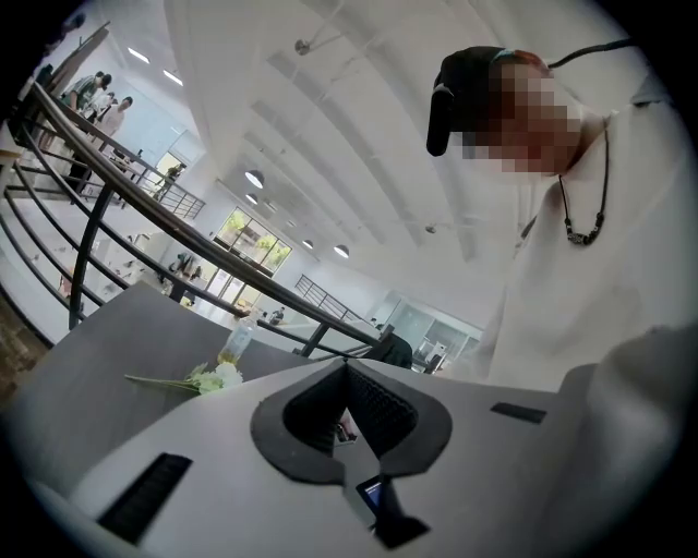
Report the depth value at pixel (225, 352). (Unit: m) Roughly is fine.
0.4 m
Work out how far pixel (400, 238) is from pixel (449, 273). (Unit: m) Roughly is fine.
1.5 m
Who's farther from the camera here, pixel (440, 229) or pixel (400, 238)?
Pixel (400, 238)
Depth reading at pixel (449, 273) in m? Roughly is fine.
3.7 m
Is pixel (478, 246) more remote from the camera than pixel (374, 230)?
No
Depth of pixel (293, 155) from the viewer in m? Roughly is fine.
3.2 m
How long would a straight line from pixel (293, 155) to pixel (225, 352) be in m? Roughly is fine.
4.3 m
